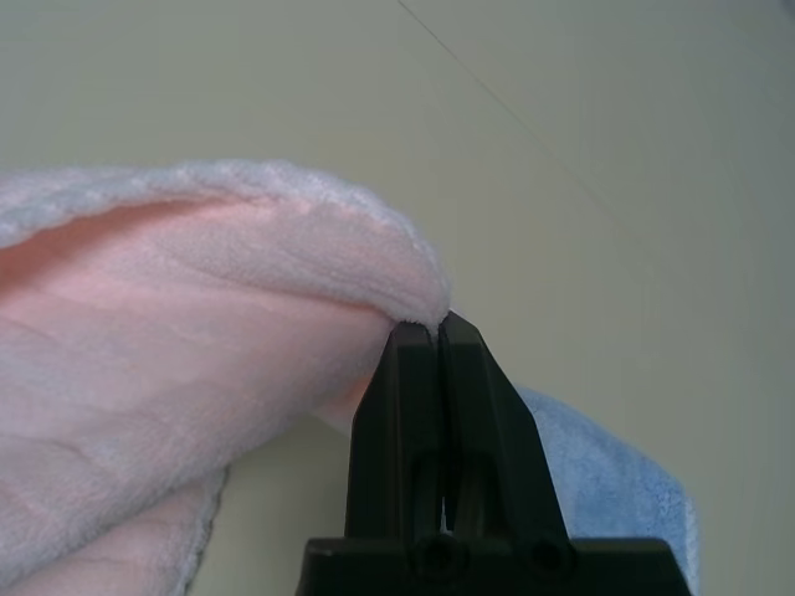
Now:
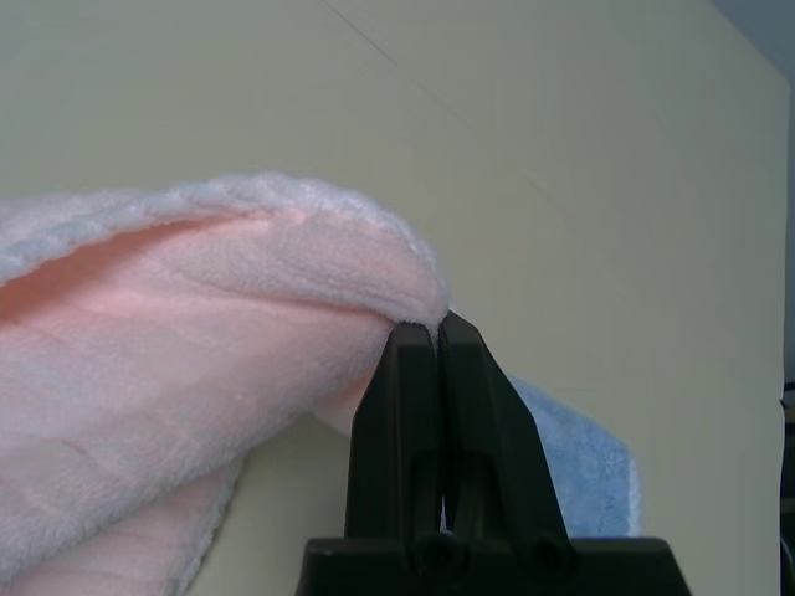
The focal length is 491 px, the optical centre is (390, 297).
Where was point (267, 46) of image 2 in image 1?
[303, 21]
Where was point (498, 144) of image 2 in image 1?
[547, 139]
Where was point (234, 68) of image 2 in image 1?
[266, 46]
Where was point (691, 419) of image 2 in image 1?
[738, 446]
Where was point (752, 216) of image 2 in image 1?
out of view
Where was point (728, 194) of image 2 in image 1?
[782, 199]
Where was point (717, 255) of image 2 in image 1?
[768, 266]
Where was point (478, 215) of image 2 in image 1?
[525, 218]
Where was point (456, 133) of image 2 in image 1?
[503, 126]
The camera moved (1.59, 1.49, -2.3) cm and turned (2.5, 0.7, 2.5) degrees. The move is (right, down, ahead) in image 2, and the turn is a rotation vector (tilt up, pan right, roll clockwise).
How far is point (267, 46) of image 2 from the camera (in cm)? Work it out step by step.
In image 1: (303, 21)
Lens distortion: small
With the camera's turn undone = (303, 21) rotated by (-2.5, -0.7, -2.5) degrees = (288, 52)
Disparity in x = 288 - 267 = 21 px
Pixels from centre = 288 - 390 = -102 px
Depth = (focal length * move right - pixels from centre * move ahead) / disparity = (491 * 1.59 - (-102) * (-2.3)) / 21 = (780.69 - 234.6) / 21 = 546.09 / 21 = 26.0 cm
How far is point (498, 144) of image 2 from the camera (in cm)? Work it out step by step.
In image 1: (547, 139)
Lens distortion: small
With the camera's turn undone = (547, 139) rotated by (-2.5, -0.7, -2.5) degrees = (532, 156)
Disparity in x = 532 - 498 = 34 px
Pixels from centre = 532 - 390 = 142 px
Depth = (focal length * move right - pixels from centre * move ahead) / disparity = (491 * 1.59 - 142 * (-2.3)) / 34 = (780.69 - (-326.6)) / 34 = 1107.29 / 34 = 32.6 cm
